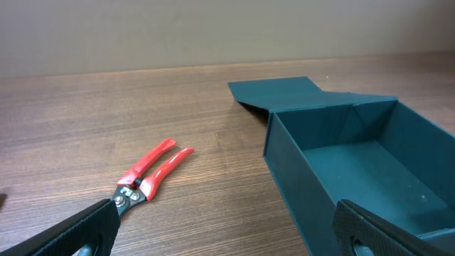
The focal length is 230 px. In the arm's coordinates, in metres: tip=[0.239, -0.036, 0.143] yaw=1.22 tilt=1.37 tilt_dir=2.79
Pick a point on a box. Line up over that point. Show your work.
Box: pixel (354, 149)
Spot straight below the gripper: below the picture
Offset right in the picture ≈ 0.202 m
Offset up in the picture ≈ 0.210 m
Picture right, in the arm's axes = (cos(yaw), sin(yaw)) = (cos(1.22), sin(1.22)) = (0.344, 0.939)
Picture up, in the arm's axes = (-sin(yaw), cos(yaw)) = (-0.939, 0.344)
Move = offset right × picture right + offset up × picture up = 0.202 × (0.344, 0.939) + 0.210 × (-0.939, 0.344) = (-0.128, 0.262) m
New position = tip + move = (0.239, -0.036) + (-0.128, 0.262) = (0.111, 0.226) m
Distance to move = √((-0.128)² + 0.262²) = 0.292 m
Lined up to begin with (within 0.02 m)? 0.292 ≥ 0.02, so no
